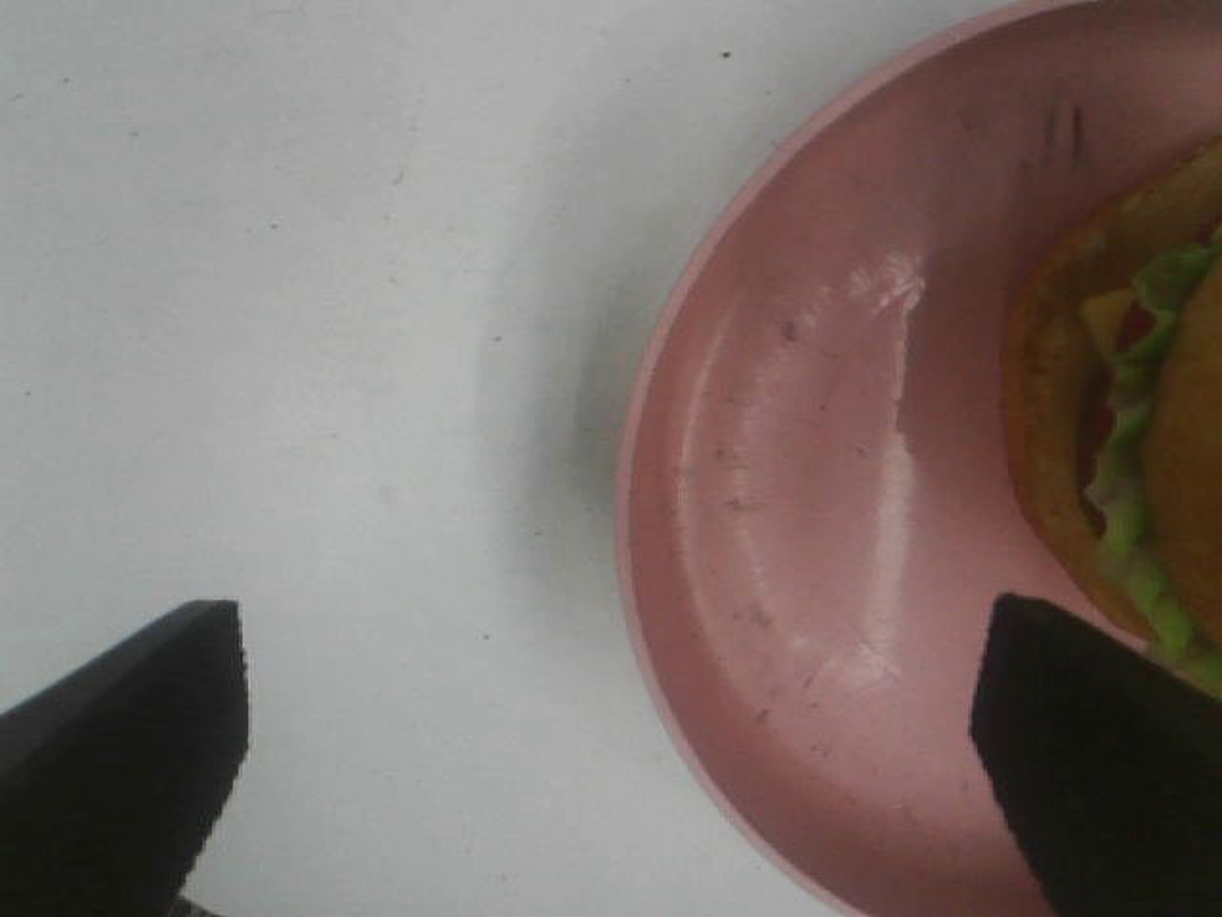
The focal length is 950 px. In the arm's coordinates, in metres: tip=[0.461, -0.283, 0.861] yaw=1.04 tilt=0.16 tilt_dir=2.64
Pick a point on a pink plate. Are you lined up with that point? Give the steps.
Pink plate: at (800, 495)
Spot straight below the gripper: (603, 457)
Offset right in the image ≈ 0.048 m
Offset up in the image ≈ -0.009 m
Image right, in the arm's axes = (cos(yaw), sin(yaw)) = (cos(1.04), sin(1.04)) = (0.506, 0.862)
Image up, in the arm's axes = (-sin(yaw), cos(yaw)) = (-0.862, 0.506)
Move = offset right × image right + offset up × image up = 0.048 × (0.506, 0.862) + (-0.009) × (-0.862, 0.506) = (0.032, 0.037) m
New position = tip + move = (0.461, -0.283) + (0.032, 0.037) = (0.493, -0.246) m
Distance to move = √(0.032² + 0.037²) = 0.049 m
Lined up (within 0.02 m)? 0.049 ≥ 0.02, so no
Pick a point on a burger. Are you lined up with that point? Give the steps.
Burger: at (1146, 413)
Spot straight below the gripper: (603, 457)
Offset right in the image ≈ 0.090 m
Offset up in the image ≈ 0.024 m
Image right, in the arm's axes = (cos(yaw), sin(yaw)) = (cos(1.04), sin(1.04)) = (0.506, 0.862)
Image up, in the arm's axes = (-sin(yaw), cos(yaw)) = (-0.862, 0.506)
Move = offset right × image right + offset up × image up = 0.090 × (0.506, 0.862) + 0.024 × (-0.862, 0.506) = (0.025, 0.090) m
New position = tip + move = (0.461, -0.283) + (0.025, 0.090) = (0.486, -0.193) m
Distance to move = √(0.025² + 0.090²) = 0.093 m
Lined up (within 0.02 m)? 0.093 ≥ 0.02, so no
